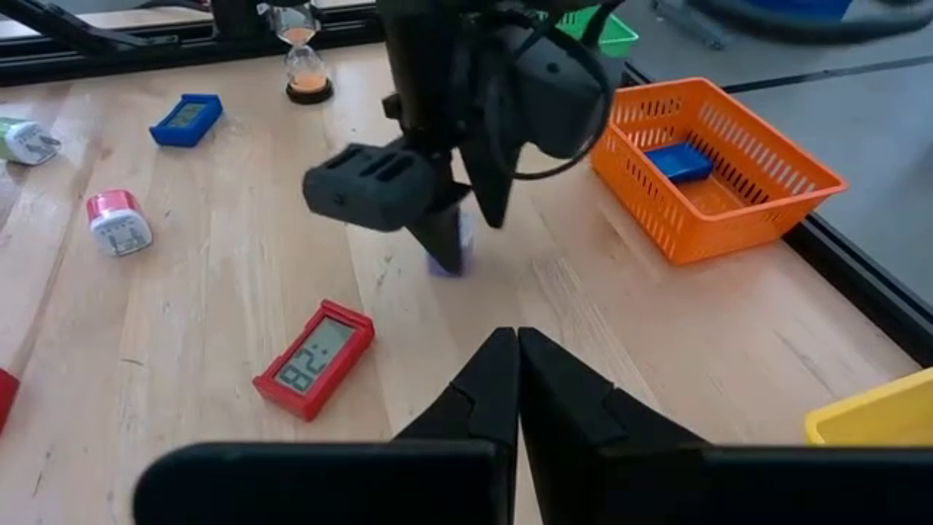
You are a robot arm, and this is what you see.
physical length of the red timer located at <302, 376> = 6.2 centimeters.
